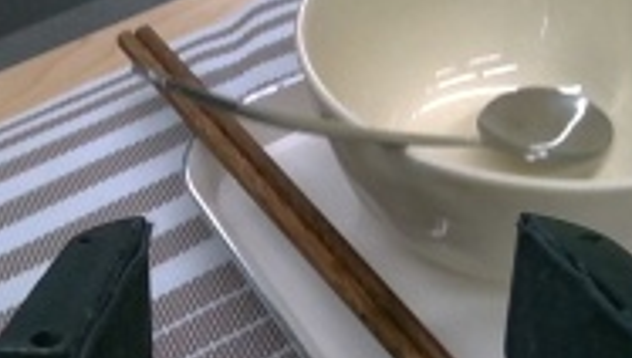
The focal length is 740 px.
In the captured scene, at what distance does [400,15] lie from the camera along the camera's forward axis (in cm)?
23.0

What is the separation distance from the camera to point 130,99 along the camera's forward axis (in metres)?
0.29

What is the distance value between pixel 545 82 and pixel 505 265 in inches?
3.40

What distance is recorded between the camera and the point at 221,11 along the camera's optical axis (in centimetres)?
36.3

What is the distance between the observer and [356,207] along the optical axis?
23.7 centimetres

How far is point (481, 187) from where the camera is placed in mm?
153

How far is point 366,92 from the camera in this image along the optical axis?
0.22 m

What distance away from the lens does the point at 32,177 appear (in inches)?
10.30

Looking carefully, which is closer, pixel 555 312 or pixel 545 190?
pixel 555 312

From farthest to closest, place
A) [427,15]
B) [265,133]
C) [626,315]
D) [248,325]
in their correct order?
1. [265,133]
2. [427,15]
3. [248,325]
4. [626,315]

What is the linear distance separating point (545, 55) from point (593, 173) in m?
0.04

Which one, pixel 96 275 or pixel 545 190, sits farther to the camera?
pixel 545 190

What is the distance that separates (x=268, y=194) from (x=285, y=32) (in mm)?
120

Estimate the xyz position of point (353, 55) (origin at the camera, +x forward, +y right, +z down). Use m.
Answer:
(0.218, 0.010, -0.036)

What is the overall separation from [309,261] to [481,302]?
50mm

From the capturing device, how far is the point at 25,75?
0.34 meters

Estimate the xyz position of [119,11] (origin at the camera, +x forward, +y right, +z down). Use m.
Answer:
(1.465, -0.394, -0.333)

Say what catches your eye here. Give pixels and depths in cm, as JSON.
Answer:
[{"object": "metal spoon", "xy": [549, 126], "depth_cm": 23.2}, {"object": "cream bowl", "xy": [555, 28], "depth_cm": 24.2}]
